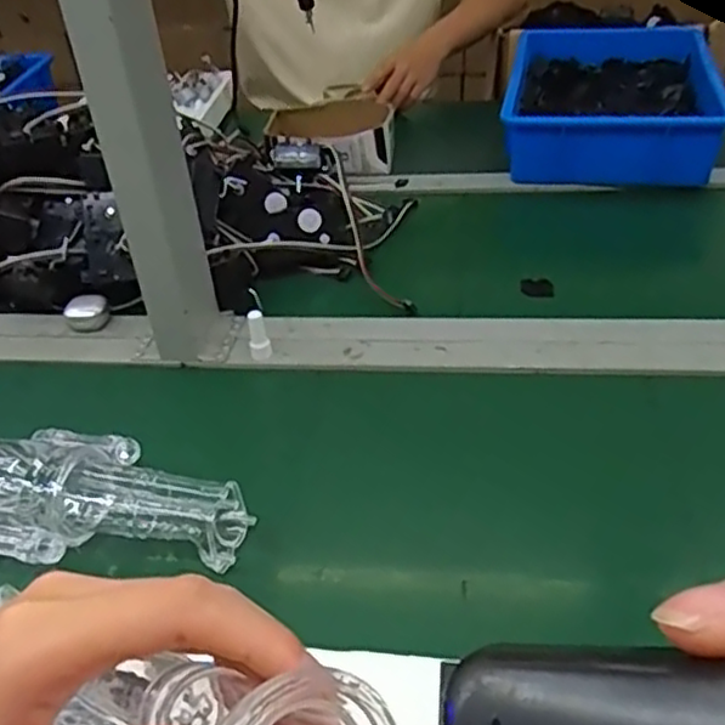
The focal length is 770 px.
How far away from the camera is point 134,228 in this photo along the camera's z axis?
26.36 inches

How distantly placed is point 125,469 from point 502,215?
23.38 inches

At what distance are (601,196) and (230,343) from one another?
0.522m

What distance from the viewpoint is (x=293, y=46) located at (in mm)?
1511

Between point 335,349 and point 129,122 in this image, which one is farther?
point 335,349

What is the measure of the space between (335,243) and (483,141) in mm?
594

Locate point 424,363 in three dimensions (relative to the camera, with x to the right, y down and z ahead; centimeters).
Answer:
(5.9, 0.1, 73.8)

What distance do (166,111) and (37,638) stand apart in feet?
1.866

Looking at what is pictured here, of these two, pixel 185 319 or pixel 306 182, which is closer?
pixel 185 319

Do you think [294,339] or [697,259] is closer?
[294,339]

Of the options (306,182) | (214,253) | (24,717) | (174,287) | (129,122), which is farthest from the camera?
(306,182)

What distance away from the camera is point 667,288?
3.508ft

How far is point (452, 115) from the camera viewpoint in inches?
53.32

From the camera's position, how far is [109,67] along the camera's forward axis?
584 millimetres

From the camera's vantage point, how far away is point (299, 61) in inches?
60.05

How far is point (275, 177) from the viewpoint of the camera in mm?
975

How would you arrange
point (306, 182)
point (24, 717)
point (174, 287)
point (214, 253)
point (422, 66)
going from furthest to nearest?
1. point (422, 66)
2. point (306, 182)
3. point (214, 253)
4. point (174, 287)
5. point (24, 717)

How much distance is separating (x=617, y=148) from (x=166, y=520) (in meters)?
0.713

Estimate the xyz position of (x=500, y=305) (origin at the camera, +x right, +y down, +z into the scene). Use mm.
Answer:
(176, -72, 983)

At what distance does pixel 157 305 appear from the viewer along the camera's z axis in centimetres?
71.9

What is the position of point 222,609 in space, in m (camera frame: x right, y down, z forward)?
(-0.034, 0.059, 0.185)

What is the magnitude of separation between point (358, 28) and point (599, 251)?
72.1 centimetres

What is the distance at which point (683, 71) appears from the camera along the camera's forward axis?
3.991 ft
